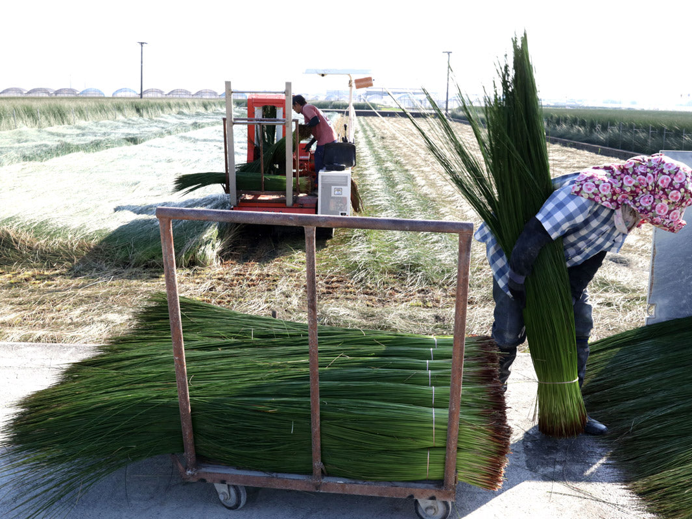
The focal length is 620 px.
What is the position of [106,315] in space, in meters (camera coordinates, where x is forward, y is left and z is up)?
(4.75, 1.84, -0.43)

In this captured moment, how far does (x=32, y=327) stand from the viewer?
4560mm

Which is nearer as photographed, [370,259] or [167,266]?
[167,266]

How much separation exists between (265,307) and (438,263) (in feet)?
6.12

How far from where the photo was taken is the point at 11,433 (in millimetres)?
2453

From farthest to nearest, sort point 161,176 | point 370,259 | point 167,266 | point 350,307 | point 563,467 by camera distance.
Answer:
1. point 161,176
2. point 370,259
3. point 350,307
4. point 563,467
5. point 167,266

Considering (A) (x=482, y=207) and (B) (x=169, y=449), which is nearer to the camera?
(B) (x=169, y=449)

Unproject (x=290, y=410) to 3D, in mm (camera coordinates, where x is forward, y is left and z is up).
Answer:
(2249, 201, -552)

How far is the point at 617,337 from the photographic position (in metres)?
3.65

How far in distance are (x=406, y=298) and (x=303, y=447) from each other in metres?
3.06

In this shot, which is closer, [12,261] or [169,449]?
[169,449]

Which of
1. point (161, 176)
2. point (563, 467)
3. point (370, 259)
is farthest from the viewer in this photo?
point (161, 176)

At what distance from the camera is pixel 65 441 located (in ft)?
7.74

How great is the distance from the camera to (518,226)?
270 cm

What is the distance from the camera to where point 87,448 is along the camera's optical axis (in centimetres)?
231

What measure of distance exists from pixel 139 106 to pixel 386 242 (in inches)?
1175

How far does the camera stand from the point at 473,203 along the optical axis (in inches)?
112

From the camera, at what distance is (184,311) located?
3.05m

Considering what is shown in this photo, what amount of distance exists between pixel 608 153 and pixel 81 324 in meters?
18.4

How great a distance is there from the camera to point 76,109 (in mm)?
25452

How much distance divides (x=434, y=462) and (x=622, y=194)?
1298mm

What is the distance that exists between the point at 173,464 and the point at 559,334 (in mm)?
1717

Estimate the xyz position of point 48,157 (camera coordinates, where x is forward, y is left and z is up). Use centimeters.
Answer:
(1144, 546, 188)
